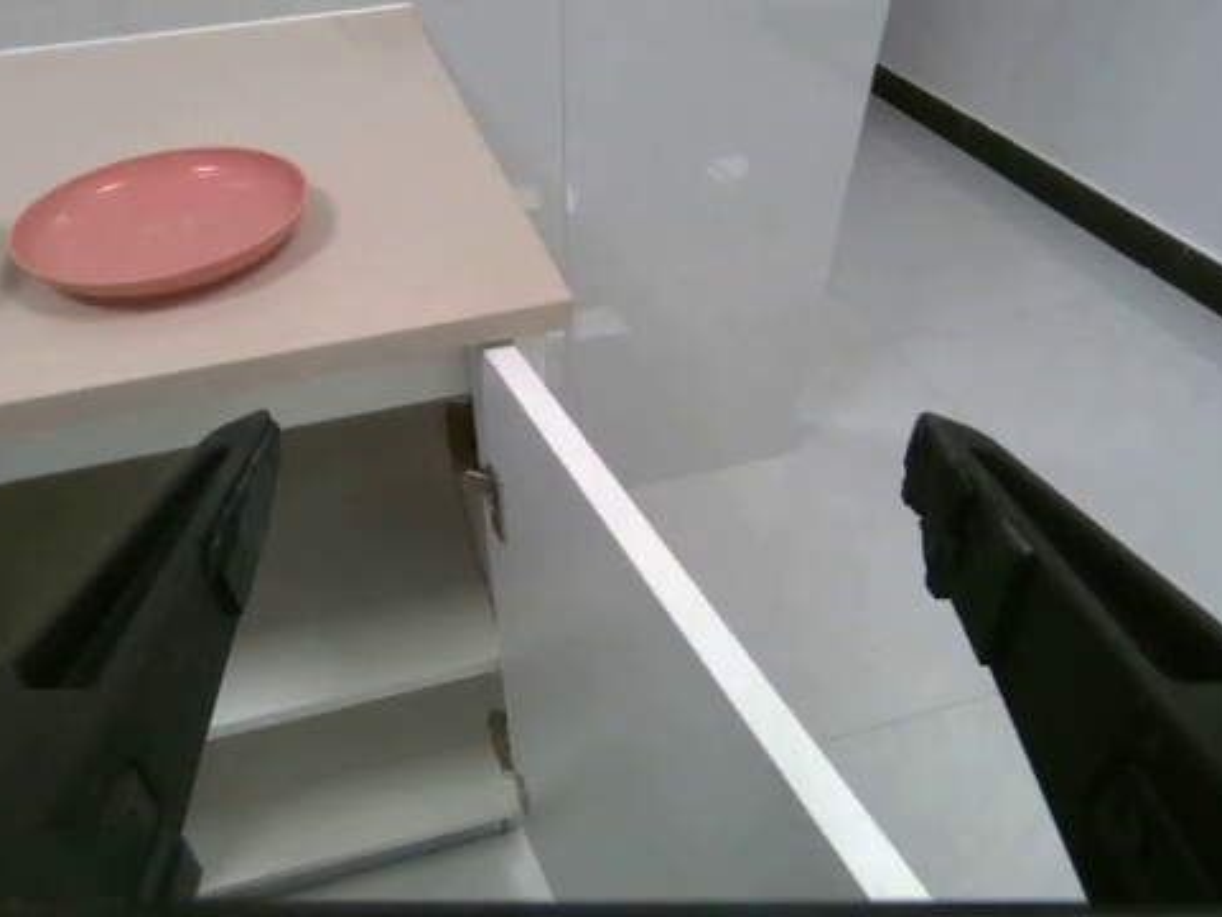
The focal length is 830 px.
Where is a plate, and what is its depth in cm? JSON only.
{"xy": [156, 220], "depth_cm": 50.8}
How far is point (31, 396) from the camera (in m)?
0.388
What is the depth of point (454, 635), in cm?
70.1
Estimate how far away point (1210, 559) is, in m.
1.169
